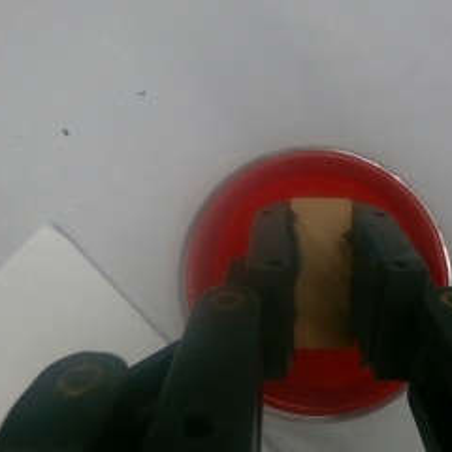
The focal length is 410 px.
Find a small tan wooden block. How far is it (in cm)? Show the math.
Pixel: (322, 213)
Endpoints: (321, 198), (321, 347)
Span in the image = 347 - 198 = 149 px
Actual span ≈ 3.4 cm
Distance from the camera = focal length * actual span / span in the image = 410 * 3.4 / 149 = 9.4 cm
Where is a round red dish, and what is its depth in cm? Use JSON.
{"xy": [328, 388], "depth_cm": 11.2}
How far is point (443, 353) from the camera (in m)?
0.062
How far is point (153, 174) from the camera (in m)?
0.137
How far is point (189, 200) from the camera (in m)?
0.135
